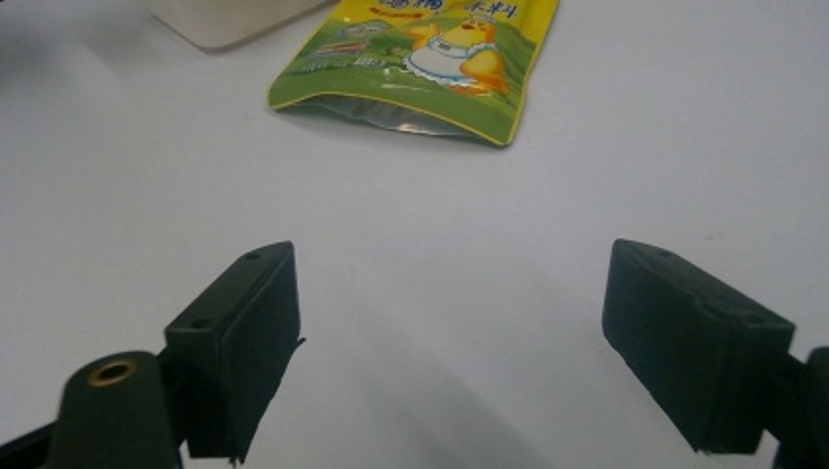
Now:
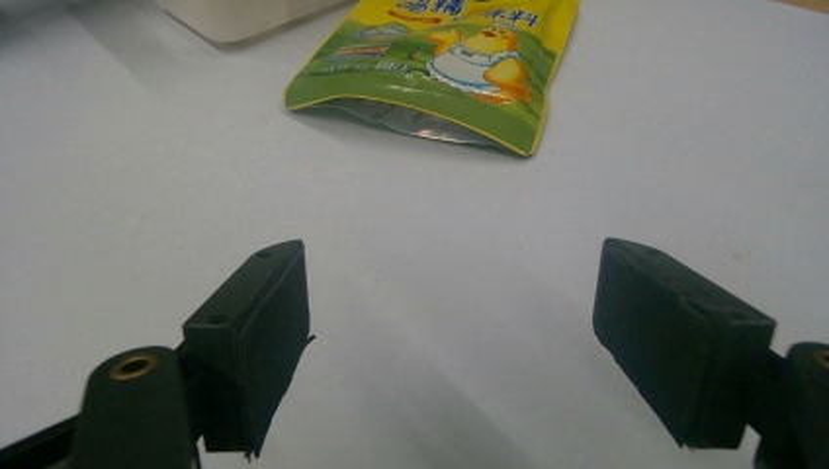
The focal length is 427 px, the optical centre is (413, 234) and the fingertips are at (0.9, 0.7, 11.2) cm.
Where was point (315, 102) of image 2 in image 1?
[297, 100]
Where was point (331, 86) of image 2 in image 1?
[312, 85]
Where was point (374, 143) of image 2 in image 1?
[355, 139]
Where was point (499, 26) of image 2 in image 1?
[478, 18]
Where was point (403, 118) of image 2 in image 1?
[383, 113]
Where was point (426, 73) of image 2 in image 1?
[402, 67]
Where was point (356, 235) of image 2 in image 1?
[339, 230]
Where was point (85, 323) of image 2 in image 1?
[75, 322]
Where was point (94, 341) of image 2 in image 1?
[84, 338]
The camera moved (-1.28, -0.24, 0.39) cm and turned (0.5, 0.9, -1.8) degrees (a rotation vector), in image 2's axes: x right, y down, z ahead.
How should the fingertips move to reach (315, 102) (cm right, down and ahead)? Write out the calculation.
Match in image 1: (297, 100)
Lens distortion: small
With the camera's turn undone = (297, 100) rotated by (-0.5, -0.9, 1.8) degrees = (294, 100)
Shift in x = 294 − 315 = -21 px
Pixels from centre = 294 − 413 = -119 px
Depth = (focal length × move right − pixels from centre × move ahead) ÷ shift = (427 × (-1.28) − (-119) × 0.39) ÷ (-21) = (-546.56 − (-46.41)) ÷ (-21) = -500.15 ÷ (-21) = 23.8 cm
Right of the camera = (x − centre x) × depth ÷ focal length = (315 − 413) × 23.8 ÷ 427 = -5.5 cm
Down from the camera = (y − centre y) × depth ÷ focal length = (102 − 234) × 23.8 ÷ 427 = -7.4 cm
From the fingertips = (right, down, depth) − fingertips = (-5.5, -7.4, 23.8) − (0.9, 0.7, 11.2) = (-6.4, -8.1, 12.6) cm
Would closing now pinch that exact spot? no
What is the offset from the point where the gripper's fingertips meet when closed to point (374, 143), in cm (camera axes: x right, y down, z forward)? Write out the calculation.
Match in image 1: (355, 139)
Lens distortion: small
With the camera's turn undone = (355, 139) rotated by (-0.5, -0.9, 1.8) degrees = (351, 141)
Shift in x = 351 − 374 = -23 px
Pixels from centre = 351 − 413 = -62 px
Depth = (focal length × move right − pixels from centre × move ahead) ÷ shift = (427 × (-1.28) − (-62) × 0.39) ÷ (-23) = (-546.56 − (-24.18)) ÷ (-23) = -522.38 ÷ (-23) = 22.7 cm
Right of the camera = (x − centre x) × depth ÷ focal length = (374 − 413) × 22.7 ÷ 427 = -2.1 cm
Down from the camera = (y − centre y) × depth ÷ focal length = (143 − 234) × 22.7 ÷ 427 = -4.8 cm
From the fingertips = (right, down, depth) − fingertips = (-2.1, -4.8, 22.7) − (0.9, 0.7, 11.2) = (-3.0, -5.5, 11.5) cm
Would closing now pinch that exact spot? no
